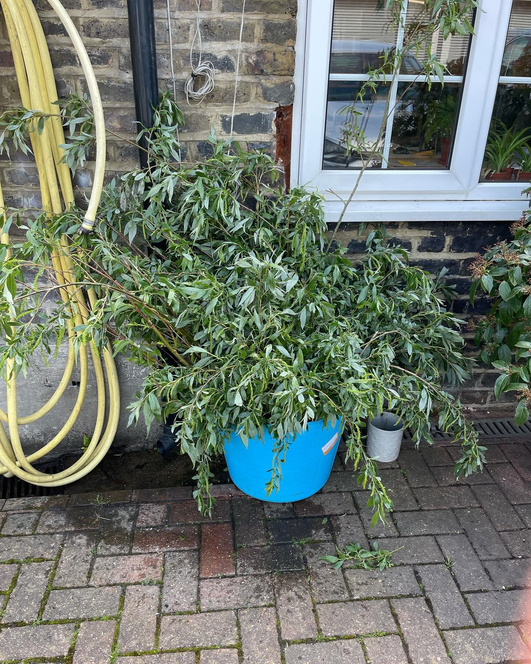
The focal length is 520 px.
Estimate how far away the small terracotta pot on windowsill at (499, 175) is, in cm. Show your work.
Endpoints: (484, 177), (512, 173)
True size ≈ 15.6 cm
Apparent size = √((512 − 484)² + (177 − 173)²) = 28 px
Depth = focal length × true size ÷ apparent size = 520 × 15.6 ÷ 28 = 289.7 cm
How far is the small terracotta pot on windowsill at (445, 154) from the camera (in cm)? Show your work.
Endpoints: (445, 138), (443, 166)
True size ≈ 14.9 cm
Apparent size = √((445 − 443)² + (166 − 138)²) = 28 px
Depth = focal length × true size ÷ apparent size = 520 × 14.9 ÷ 28 = 276.7 cm
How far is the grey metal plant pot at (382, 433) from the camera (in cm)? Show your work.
Endpoints: (384, 411), (384, 462)
True size ≈ 26.7 cm
Apparent size = 462 − 411 = 51 px
Depth = focal length × true size ÷ apparent size = 520 × 26.7 ÷ 51 = 272.2 cm
